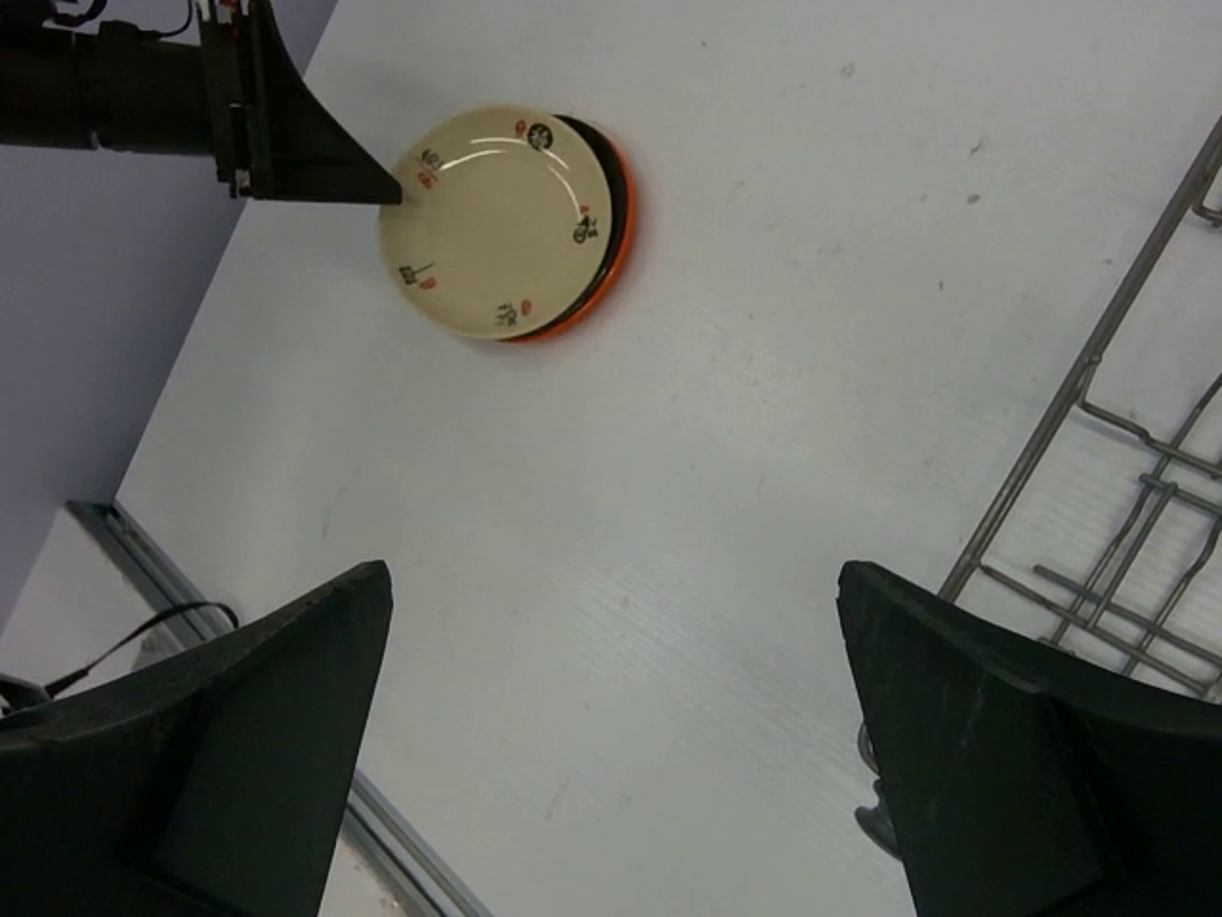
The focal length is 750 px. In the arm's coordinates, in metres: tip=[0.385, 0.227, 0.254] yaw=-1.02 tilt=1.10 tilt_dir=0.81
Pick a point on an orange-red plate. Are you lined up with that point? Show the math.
Orange-red plate: pixel (577, 314)
Going straight down, the gripper lands at: (855, 598)
Offset right in the image ≈ -0.148 m
Offset up in the image ≈ 0.173 m
Image right, in the arm's axes = (cos(yaw), sin(yaw)) = (cos(-1.02), sin(-1.02)) = (0.523, -0.852)
Image up, in the arm's axes = (-sin(yaw), cos(yaw)) = (0.852, 0.523)
Move = offset right × image right + offset up × image up = -0.148 × (0.523, -0.852) + 0.173 × (0.852, 0.523) = (0.070, 0.217) m
Target = tip + move = (0.385, 0.227) + (0.070, 0.217) = (0.455, 0.444) m
Distance to move = √(0.070² + 0.217²) = 0.228 m
Lined up (within 0.02 m)? 0.228 ≥ 0.02, so no
